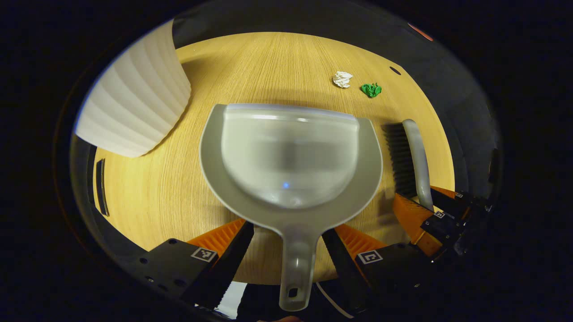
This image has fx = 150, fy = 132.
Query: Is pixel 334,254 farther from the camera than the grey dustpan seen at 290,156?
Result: No
